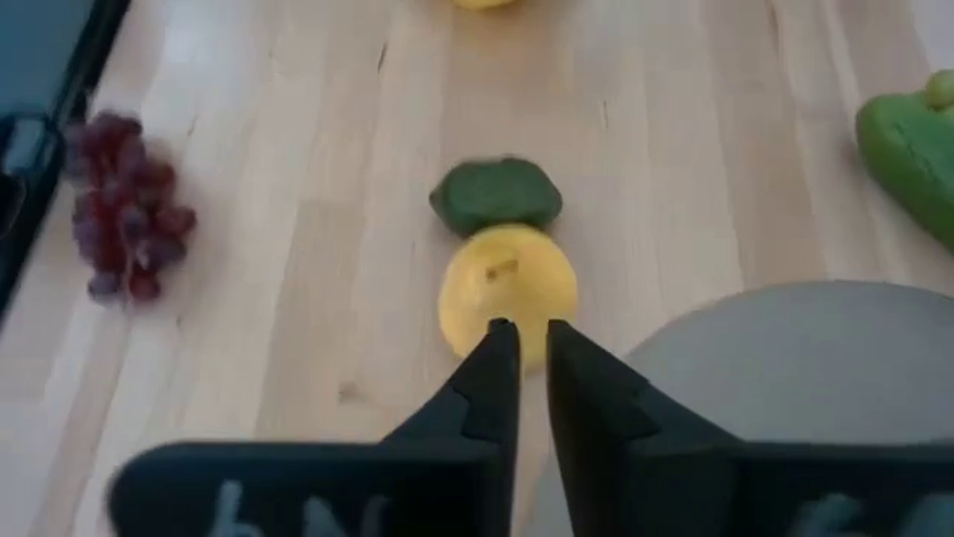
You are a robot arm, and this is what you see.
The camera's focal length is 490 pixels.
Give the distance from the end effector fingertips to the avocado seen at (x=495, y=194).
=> Right now, the avocado seen at (x=495, y=194) is 18.1 centimetres from the gripper tips.
